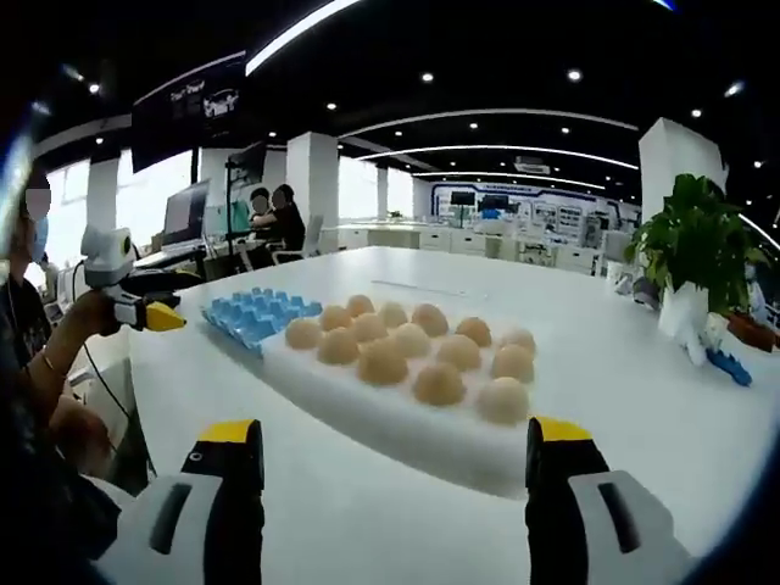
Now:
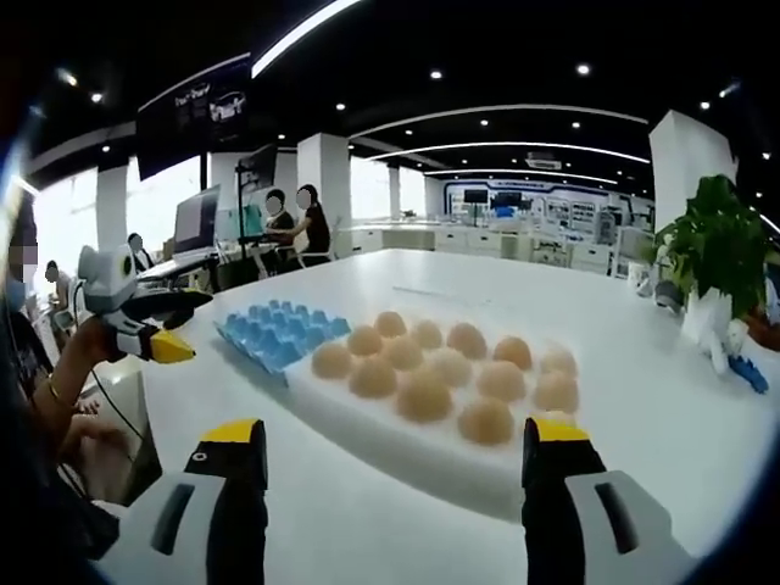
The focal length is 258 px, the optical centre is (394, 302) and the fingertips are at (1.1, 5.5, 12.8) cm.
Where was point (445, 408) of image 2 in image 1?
[401, 375]
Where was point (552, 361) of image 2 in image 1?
[510, 339]
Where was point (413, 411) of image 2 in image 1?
[371, 376]
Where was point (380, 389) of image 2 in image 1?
[344, 357]
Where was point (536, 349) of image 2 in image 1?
[497, 329]
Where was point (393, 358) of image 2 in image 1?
[358, 334]
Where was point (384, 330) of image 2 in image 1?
[354, 312]
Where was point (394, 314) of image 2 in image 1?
[364, 298]
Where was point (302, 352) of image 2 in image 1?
[278, 329]
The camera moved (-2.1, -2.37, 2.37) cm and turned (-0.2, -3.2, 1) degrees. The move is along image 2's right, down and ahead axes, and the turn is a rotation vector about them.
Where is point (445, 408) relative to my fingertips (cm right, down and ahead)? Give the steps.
Same point in image 1: (401, 375)
Lens distortion: too large to triangulate
Depth ≈ 18.6 cm
Right of the camera ≈ 4.0 cm
Down from the camera ≈ 8.3 cm
From the fingertips = (right, down, depth) − fingertips = (4.0, 8.3, 18.6) − (1.1, 5.5, 12.8) = (2.9, 2.8, 5.8) cm
Would closing now pinch that exact spot? no
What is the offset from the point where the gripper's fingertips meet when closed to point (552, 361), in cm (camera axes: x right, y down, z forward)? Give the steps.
Same point in image 1: (510, 339)
Lens distortion: too large to triangulate
Depth ≈ 21.4 cm
Right of the camera ≈ 15.5 cm
Down from the camera ≈ 5.8 cm
From the fingertips = (right, down, depth) − fingertips = (15.5, 5.8, 21.4) − (1.1, 5.5, 12.8) = (14.4, 0.3, 8.6) cm
Would closing now pinch that exact spot? no
